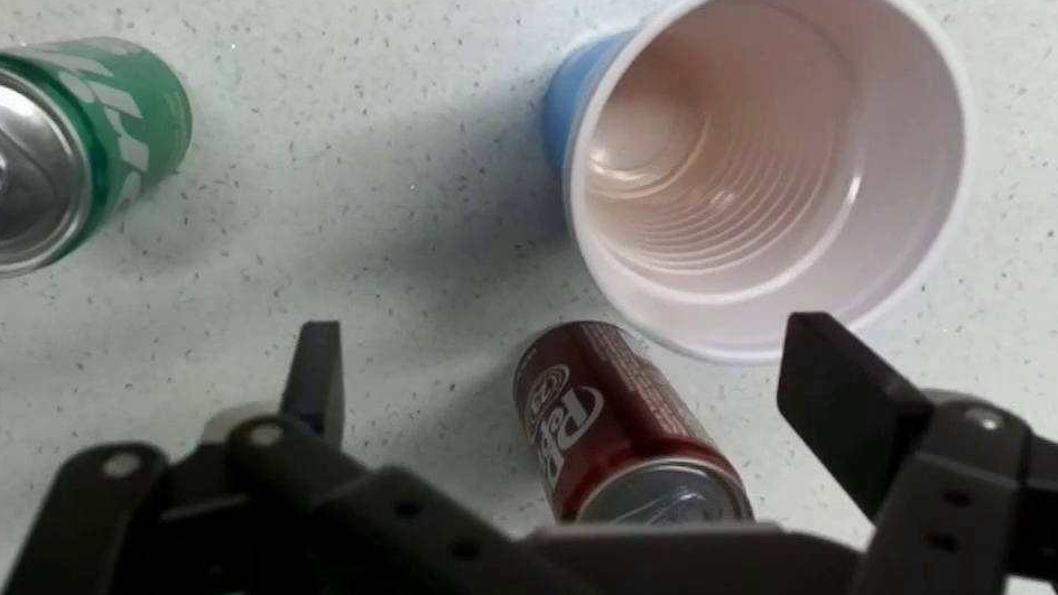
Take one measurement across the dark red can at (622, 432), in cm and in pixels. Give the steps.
Physical size ≈ 5.1 cm
Edge pixels: (539, 461), (689, 410)
Apparent size = √((689 - 539)² + (461 - 410)²) = 158 px
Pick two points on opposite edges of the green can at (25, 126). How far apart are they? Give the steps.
Physical size ≈ 5.4 cm
Edge pixels: (16, 48), (42, 267)
Apparent size = √((42 - 16)² + (267 - 48)²) = 221 px
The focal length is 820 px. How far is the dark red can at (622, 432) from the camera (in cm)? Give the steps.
Distance = focal length × physical size / apparent size = 820 × 5.1 / 158 = 26.5 cm
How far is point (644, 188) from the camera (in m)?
0.302
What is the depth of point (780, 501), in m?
0.367
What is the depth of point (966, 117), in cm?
17.6
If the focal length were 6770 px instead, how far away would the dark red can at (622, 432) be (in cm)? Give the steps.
Distance = focal length × physical size / apparent size = 6770 × 5.1 / 158 = 218.5 cm
